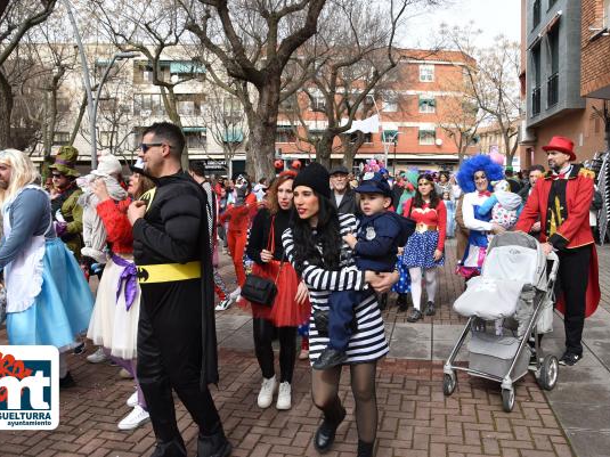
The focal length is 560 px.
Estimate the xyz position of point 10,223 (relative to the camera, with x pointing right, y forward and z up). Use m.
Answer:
(-2.20, 4.14, 0.03)

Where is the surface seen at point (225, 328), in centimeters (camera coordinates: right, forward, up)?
(-98, 687, -123)

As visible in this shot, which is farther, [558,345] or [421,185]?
[421,185]

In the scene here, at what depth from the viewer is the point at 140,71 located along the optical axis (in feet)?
139

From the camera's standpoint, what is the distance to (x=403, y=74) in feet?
119

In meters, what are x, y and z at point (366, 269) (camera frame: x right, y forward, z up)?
(0.35, 3.19, -0.23)

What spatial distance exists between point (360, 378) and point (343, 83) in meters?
29.2

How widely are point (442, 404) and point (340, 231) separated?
1.98 metres

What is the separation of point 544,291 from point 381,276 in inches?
83.4

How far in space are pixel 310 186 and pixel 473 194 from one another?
13.3 feet

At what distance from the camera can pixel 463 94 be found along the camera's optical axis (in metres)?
45.3

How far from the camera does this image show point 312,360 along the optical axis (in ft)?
11.0

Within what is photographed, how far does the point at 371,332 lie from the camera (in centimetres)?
326

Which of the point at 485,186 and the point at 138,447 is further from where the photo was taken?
the point at 485,186

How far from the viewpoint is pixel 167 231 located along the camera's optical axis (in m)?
3.09

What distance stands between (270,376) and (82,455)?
1482 mm

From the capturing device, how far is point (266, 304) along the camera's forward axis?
4155 millimetres

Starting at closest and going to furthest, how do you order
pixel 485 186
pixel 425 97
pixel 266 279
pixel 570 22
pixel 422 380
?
pixel 266 279 → pixel 422 380 → pixel 485 186 → pixel 570 22 → pixel 425 97

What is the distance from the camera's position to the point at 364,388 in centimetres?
324

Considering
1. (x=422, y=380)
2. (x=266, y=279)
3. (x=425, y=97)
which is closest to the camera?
(x=266, y=279)

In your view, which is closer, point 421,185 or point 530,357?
point 530,357

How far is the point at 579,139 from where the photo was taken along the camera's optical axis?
18.0m

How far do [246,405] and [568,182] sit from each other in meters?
3.40
